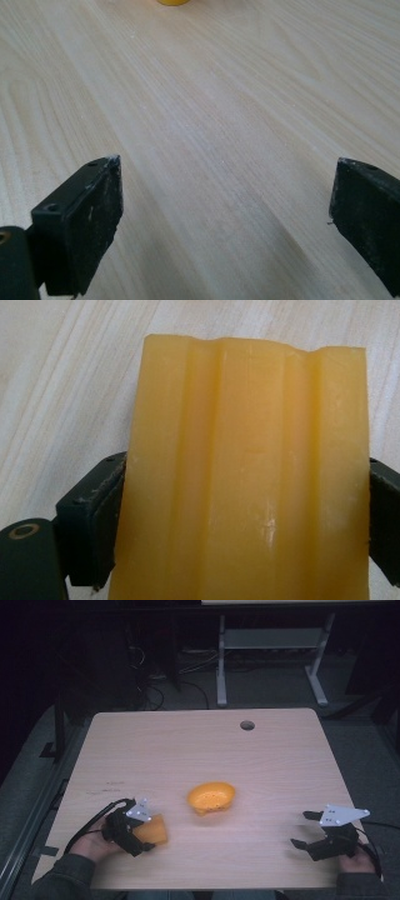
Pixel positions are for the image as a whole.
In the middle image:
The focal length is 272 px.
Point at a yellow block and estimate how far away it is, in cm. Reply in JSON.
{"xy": [248, 482], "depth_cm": 6.8}
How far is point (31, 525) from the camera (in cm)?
6.2
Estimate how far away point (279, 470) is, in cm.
6.8
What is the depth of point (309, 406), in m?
0.082
